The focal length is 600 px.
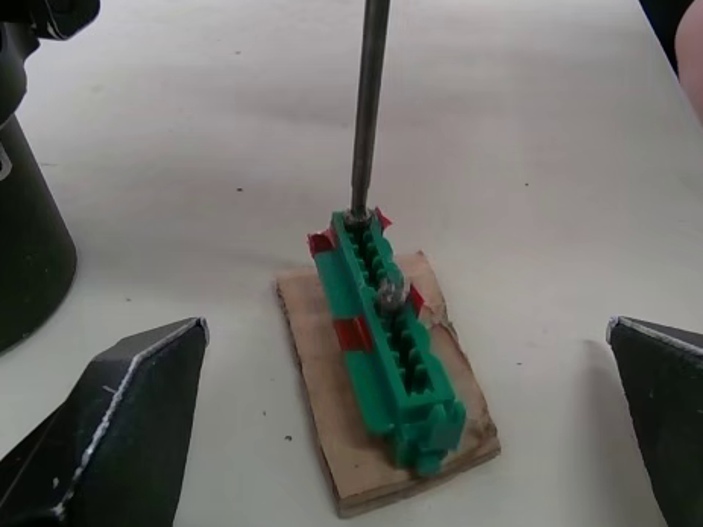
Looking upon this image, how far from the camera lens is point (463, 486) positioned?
90 millimetres

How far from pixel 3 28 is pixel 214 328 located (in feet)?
0.19

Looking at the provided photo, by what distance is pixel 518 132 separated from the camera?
16.0 centimetres

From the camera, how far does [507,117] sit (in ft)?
0.54

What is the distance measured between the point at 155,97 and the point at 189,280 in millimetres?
75

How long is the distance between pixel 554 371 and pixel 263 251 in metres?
0.06

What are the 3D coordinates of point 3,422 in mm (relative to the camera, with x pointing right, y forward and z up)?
(-58, 99, -27)

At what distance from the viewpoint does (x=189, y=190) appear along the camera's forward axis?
0.14 m

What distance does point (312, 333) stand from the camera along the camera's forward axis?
0.355 feet

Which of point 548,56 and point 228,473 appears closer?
point 228,473

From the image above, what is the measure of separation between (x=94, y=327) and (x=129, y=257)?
0.02 m

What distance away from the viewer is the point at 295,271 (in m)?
0.12

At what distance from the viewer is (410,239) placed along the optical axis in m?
0.13

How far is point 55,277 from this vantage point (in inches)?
4.61

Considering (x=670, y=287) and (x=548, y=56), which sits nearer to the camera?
(x=670, y=287)

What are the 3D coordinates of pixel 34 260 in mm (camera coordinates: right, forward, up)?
(-59, 111, 1)

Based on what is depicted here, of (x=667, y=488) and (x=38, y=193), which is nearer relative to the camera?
(x=667, y=488)

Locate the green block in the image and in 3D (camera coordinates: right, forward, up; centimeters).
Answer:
[390,347], at (0.6, 9.3, -1.3)
